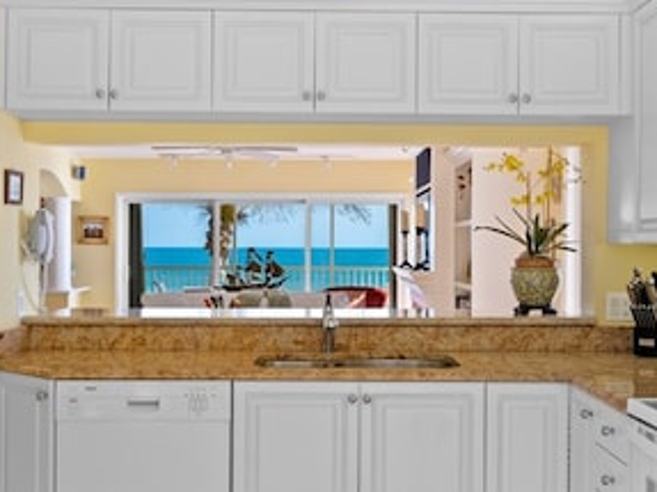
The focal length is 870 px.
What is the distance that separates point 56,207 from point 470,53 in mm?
5431

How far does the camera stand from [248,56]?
10.7 feet

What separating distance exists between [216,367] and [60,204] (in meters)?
5.21

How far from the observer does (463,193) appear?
6.11 m

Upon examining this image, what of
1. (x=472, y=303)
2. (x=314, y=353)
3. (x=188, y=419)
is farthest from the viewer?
(x=472, y=303)

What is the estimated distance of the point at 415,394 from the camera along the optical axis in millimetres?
3003

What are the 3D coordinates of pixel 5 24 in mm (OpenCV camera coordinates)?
(-1203, -828, 3248)

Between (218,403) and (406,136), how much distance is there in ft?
4.52

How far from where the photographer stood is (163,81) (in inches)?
128

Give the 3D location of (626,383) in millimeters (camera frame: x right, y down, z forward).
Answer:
(923, 426, 2691)

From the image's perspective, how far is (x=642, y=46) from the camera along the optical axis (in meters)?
3.18

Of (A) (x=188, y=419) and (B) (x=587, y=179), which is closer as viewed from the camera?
(A) (x=188, y=419)

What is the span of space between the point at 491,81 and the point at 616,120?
0.53 meters

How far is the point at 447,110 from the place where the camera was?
330 cm

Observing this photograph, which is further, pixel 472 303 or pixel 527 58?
pixel 472 303

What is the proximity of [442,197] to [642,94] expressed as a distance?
3641 mm

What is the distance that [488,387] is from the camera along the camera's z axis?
2997mm

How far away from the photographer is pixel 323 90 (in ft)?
10.7

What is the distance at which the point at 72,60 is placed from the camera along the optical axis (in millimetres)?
3257

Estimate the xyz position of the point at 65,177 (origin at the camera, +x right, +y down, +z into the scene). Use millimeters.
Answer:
(-2637, -689, 8733)

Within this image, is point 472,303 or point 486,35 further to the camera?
point 472,303

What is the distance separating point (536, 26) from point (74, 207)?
286 inches

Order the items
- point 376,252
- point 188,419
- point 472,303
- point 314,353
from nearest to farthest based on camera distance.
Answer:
point 188,419, point 314,353, point 472,303, point 376,252
